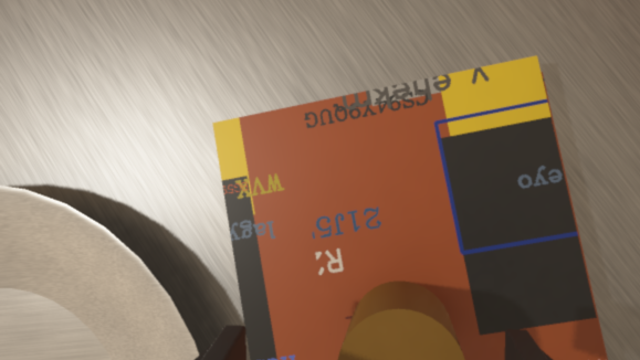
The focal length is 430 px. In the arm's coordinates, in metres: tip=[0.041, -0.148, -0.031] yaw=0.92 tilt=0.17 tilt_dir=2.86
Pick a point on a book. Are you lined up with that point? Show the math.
Book: at (415, 215)
Where the gripper would land: (374, 346)
Gap right in the image ≈ 0.016 m
Gap up in the image ≈ 0.041 m
Image right, in the arm's axes = (cos(yaw), sin(yaw)) = (cos(0.92), sin(0.92)) = (0.606, 0.796)
Image up, in the arm's axes = (-sin(yaw), cos(yaw)) = (-0.796, 0.606)
Move = gap right * image right + gap up * image up = 0.016 * (0.606, 0.796) + 0.041 * (-0.796, 0.606) = (-0.023, 0.038) m
Goal = tip + move = (0.041, -0.148) + (-0.023, 0.038) = (0.018, -0.110) m
Length of the move = sqrt((-0.023)^2 + 0.038^2) = 0.044 m
Lined up (within 0.02 m)? 0.044 >= 0.02, so no
